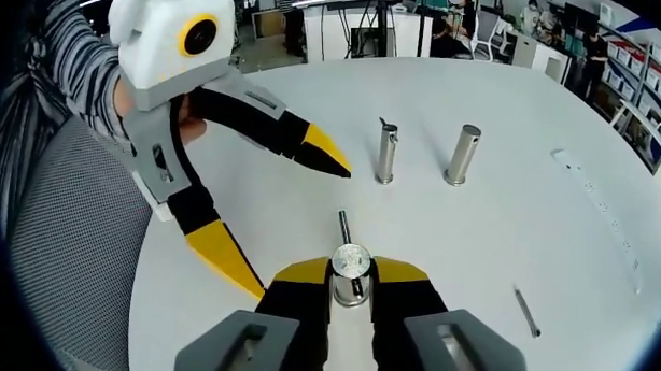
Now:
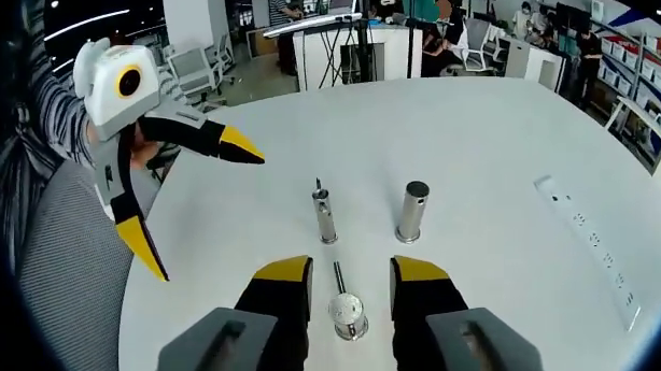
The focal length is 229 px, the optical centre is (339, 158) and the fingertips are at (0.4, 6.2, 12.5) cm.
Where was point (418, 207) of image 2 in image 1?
[471, 146]
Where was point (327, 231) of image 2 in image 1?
[386, 169]
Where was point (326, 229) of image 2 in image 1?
[387, 166]
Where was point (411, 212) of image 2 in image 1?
[464, 151]
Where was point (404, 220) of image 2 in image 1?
[454, 162]
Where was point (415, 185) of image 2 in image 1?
[468, 127]
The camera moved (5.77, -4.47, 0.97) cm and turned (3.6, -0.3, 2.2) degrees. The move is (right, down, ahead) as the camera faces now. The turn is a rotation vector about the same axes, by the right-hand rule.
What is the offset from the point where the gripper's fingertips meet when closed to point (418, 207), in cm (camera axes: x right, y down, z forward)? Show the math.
Same point in image 1: (471, 146)
Lens distortion: too large to triangulate
Estimated depth ~ 17.9 cm
Right of the camera ~ 6.6 cm
Down from the camera ~ 4.1 cm
From the fingertips = (right, down, depth) - fingertips = (6.6, 4.1, 17.9) - (0.4, 6.2, 12.5) = (6.2, -2.1, 5.4) cm
Would closing now pinch that exact spot? no
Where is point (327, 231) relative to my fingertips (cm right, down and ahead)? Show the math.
Same point in image 1: (386, 169)
Lens distortion: small
With the camera's turn undone = (386, 169) rotated by (-3.6, 0.3, -2.2) degrees = (388, 182)
Parallax in x = 388 - 327 = 61 px
Pixels from centre = 388 - 339 = 49 px
Depth = (focal length * move right - pixels from centre * move ahead) / parallax = (229 * 5.77 - 49 * 0.97) / 61 = (1321.33 - 47.53) / 61 = 1273.8 / 61 = 20.9 cm
Right of the camera ~ -1.1 cm
Down from the camera ~ 6.9 cm
From the fingertips = (right, down, depth) - fingertips = (-1.1, 6.9, 20.9) - (0.4, 6.2, 12.5) = (-1.5, 0.7, 8.4) cm
Would closing now pinch that exact spot? no
